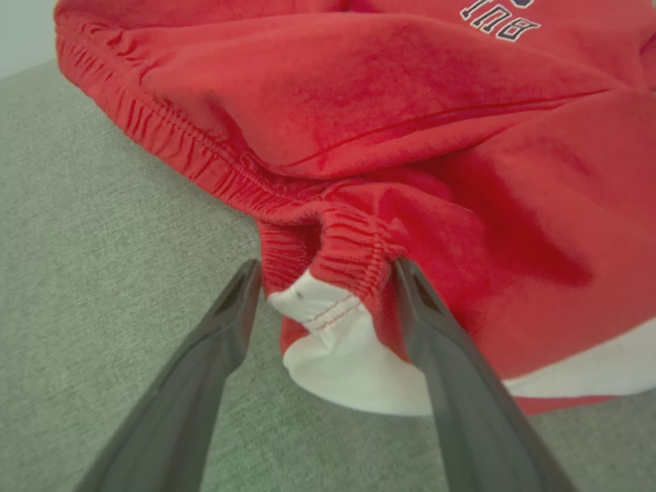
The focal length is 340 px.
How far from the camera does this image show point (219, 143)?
0.413ft

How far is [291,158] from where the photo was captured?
0.121 metres

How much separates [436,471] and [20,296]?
6.78 inches

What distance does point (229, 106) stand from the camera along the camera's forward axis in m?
0.115

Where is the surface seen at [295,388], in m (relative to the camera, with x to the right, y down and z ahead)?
(-0.011, 0.049, 0.111)

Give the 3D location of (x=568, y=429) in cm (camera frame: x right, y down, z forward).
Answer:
(8.1, 6.2, 10.5)

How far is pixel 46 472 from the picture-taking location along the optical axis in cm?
10.1

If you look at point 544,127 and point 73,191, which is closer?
point 544,127

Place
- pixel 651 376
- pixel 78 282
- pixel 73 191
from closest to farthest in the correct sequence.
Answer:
pixel 651 376 → pixel 78 282 → pixel 73 191

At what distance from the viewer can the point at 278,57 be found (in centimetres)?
11.6

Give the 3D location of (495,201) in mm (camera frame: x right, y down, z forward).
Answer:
(58, -15, 115)

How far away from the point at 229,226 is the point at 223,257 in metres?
0.015

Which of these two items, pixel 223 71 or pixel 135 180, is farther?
pixel 135 180

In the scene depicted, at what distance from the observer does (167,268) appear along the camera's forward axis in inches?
5.18

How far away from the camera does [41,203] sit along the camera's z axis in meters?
0.153

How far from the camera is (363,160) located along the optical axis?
12.2cm

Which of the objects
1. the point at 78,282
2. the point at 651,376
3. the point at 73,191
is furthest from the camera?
the point at 73,191

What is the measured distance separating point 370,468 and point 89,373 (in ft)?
0.343

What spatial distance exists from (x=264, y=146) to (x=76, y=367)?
0.107 meters

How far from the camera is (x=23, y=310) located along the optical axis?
0.126m

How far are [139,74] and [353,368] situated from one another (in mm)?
131

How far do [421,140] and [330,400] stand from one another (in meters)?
0.097
